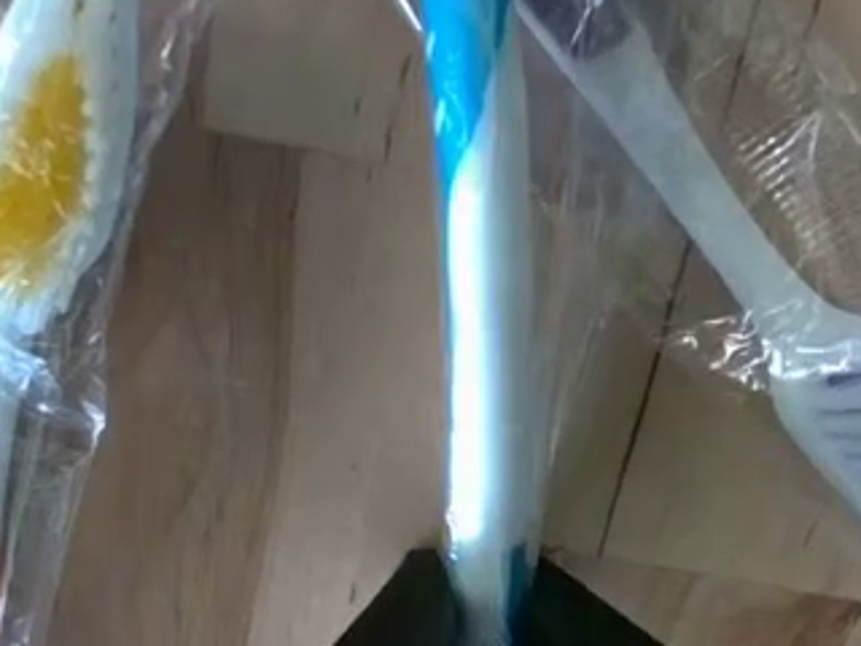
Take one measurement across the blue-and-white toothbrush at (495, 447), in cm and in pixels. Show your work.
Real size: about 1.0 cm
Opposite edges: (449, 449), (543, 446)
Size in pixels = sqrt((543 - 449)^2 + (449 - 446)^2) = 94 px
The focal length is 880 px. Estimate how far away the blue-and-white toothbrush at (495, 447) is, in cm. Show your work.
Depth = focal length * real size / size in pixels = 880 * 1.0 / 94 = 9.4 cm
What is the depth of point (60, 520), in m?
0.101
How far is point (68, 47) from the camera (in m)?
0.075
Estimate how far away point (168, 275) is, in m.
0.087
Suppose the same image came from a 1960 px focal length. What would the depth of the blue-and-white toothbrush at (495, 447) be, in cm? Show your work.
Depth = focal length * real size / size in pixels = 1960 * 1.0 / 94 = 20.9 cm
